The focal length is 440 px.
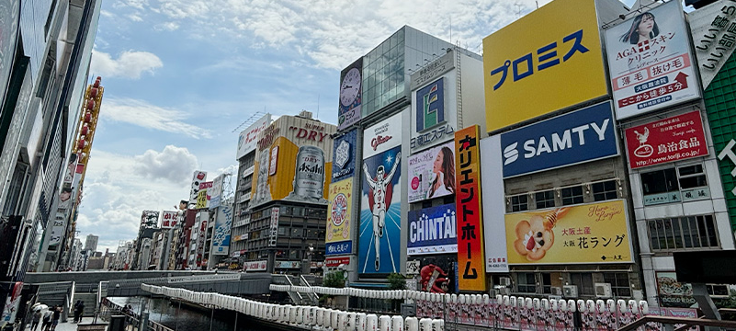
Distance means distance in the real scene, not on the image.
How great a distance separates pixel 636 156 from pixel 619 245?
19.2 feet

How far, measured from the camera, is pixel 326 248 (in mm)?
59141

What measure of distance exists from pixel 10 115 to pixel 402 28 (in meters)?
54.6

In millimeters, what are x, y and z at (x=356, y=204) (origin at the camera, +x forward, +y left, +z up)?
(56816, 1051, -4885)

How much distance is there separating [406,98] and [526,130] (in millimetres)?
20372

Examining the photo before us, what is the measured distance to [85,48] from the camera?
2627cm

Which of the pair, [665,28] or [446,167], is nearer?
[665,28]

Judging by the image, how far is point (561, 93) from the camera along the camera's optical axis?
32.8 metres

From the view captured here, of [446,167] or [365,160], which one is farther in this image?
[365,160]

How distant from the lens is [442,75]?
45749 mm

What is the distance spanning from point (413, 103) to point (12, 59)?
4479 centimetres

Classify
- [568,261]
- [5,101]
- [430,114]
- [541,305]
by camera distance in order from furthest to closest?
[430,114]
[568,261]
[541,305]
[5,101]

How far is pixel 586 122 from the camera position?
99.8ft

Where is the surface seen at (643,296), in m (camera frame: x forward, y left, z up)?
(25.45, -16.64, -7.85)

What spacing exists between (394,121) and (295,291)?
21607 mm

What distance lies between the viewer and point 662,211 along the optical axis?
25.7 metres

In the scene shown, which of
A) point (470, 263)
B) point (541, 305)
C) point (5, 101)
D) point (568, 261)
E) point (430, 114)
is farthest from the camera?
point (430, 114)

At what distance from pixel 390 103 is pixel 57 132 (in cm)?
3631

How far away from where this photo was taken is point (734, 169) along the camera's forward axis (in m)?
22.9

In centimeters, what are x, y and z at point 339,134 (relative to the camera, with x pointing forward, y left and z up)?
(6291, 365, 445)

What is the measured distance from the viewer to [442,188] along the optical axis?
137 ft

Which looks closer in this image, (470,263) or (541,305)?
(541,305)

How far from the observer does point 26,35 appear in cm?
681
